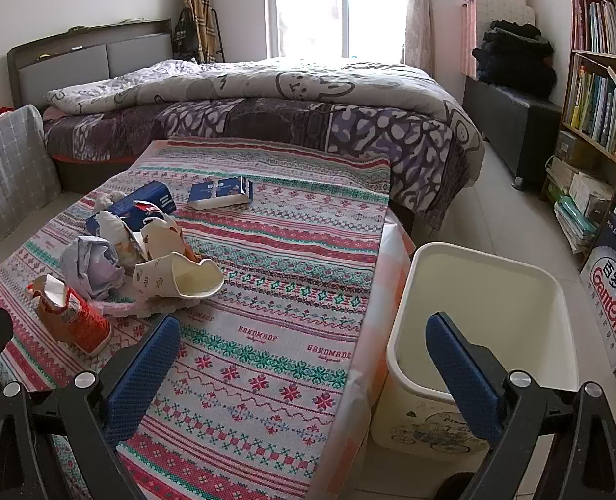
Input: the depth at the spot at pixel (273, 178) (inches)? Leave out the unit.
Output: 20.2
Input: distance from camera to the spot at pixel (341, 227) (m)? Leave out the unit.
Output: 0.417
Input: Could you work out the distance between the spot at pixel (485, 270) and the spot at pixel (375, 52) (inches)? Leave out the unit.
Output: 100.6
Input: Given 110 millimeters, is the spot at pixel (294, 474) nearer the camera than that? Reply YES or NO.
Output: NO
